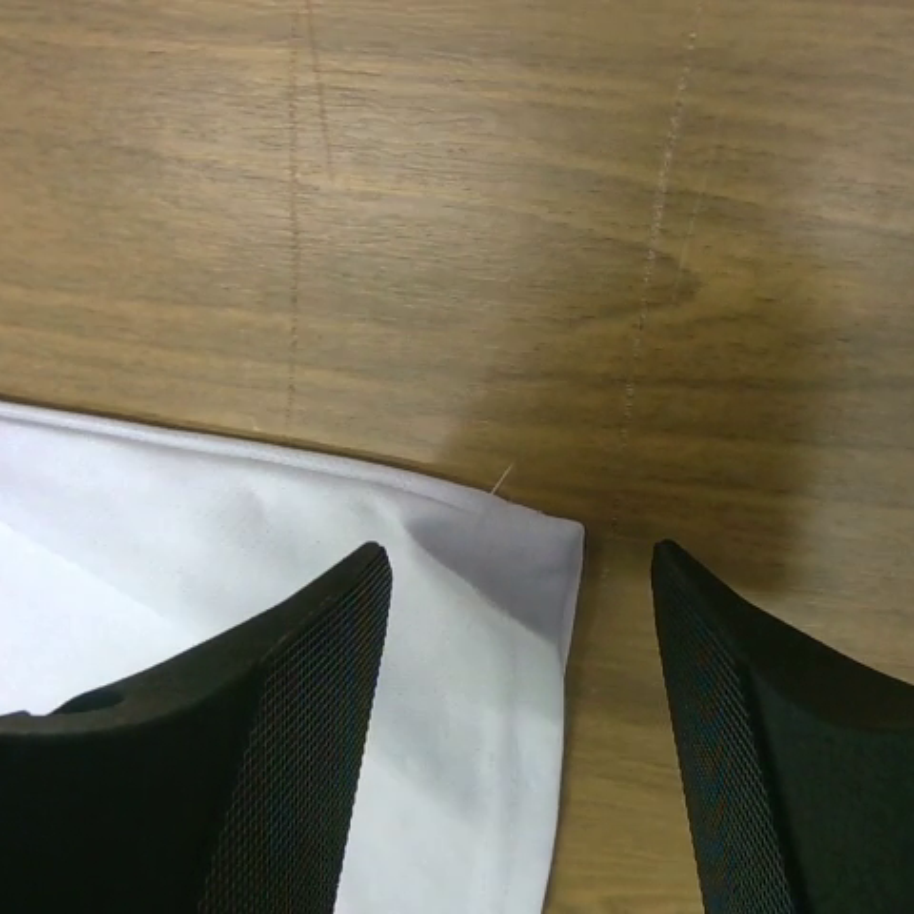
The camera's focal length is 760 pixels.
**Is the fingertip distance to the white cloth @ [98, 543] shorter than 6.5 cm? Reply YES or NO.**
NO.

